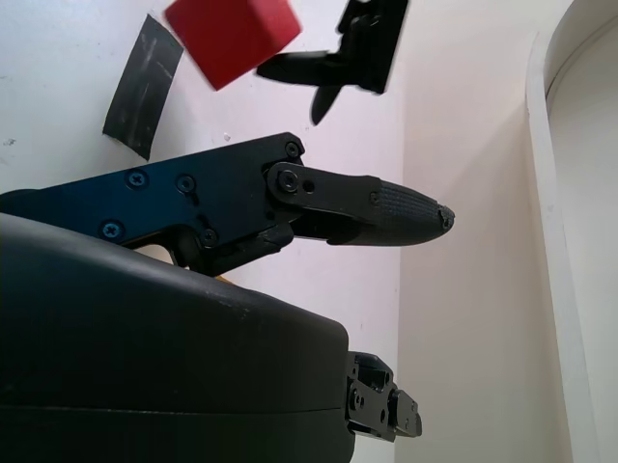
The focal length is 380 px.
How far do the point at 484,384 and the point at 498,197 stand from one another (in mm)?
355

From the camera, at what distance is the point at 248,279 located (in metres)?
0.29

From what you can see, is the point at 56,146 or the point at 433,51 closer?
the point at 56,146

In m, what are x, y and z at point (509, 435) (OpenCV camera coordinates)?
(0.312, 0.330, 0.610)

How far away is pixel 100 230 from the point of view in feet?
0.23

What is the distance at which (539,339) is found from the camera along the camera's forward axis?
0.65m

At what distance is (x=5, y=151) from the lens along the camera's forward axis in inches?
6.23

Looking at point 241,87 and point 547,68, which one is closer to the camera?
point 241,87

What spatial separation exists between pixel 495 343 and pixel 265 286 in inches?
20.35

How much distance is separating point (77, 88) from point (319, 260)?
0.27m

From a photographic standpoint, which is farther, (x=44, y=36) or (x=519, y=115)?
(x=519, y=115)

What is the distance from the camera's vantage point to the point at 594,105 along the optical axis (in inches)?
33.12

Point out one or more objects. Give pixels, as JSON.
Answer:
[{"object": "red block", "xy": [230, 36]}]

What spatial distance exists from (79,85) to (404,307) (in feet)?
2.07

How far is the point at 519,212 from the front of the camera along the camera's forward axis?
73.1 centimetres

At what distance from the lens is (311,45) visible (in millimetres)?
416

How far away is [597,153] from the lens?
2.612 feet

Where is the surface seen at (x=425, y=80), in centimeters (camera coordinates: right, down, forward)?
(25.2, -35.5, 88.1)
